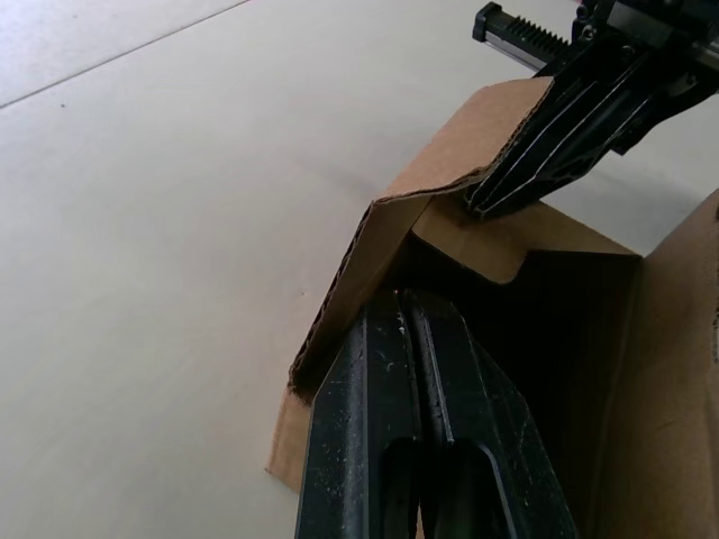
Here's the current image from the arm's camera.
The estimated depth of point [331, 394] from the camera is 6.4 centimeters.
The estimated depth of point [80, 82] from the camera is 24.1 centimeters.
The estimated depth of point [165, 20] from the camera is 28.9 centimeters.
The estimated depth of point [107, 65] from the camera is 25.3 centimeters.
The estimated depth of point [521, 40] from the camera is 18.3 centimeters.
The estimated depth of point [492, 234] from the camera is 13.3 centimeters.
